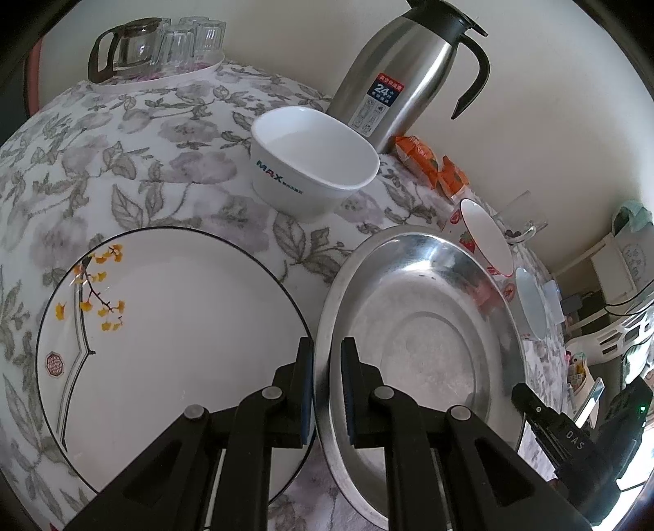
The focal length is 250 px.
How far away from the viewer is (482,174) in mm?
457

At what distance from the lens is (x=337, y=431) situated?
0.335 ft

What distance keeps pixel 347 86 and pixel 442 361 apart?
1.173ft

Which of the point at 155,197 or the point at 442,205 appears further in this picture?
the point at 442,205

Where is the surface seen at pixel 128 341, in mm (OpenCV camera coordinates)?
(-126, 39, 121)

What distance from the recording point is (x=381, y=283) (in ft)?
0.599

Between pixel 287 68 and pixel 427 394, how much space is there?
572 mm

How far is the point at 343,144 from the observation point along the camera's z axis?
0.739ft

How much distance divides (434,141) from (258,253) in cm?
46.3

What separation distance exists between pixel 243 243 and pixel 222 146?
0.127 m

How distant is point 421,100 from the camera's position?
0.260m

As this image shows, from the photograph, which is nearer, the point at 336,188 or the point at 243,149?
the point at 336,188

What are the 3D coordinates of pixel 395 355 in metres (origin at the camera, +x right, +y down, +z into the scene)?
(0.050, 0.054, 0.171)

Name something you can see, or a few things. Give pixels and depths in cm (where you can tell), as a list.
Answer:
- steel plate [429,327]: 19.3 cm
- steel flask [409,70]
- MAX bowl [315,172]
- floral-clothed worktop [123,172]: 16.0 cm
- white ginkgo plate [172,327]: 13.9 cm

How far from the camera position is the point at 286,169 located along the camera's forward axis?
0.163 m

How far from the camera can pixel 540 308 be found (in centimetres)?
29.3

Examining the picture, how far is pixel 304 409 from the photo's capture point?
76 millimetres

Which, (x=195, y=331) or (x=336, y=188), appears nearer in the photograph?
(x=195, y=331)
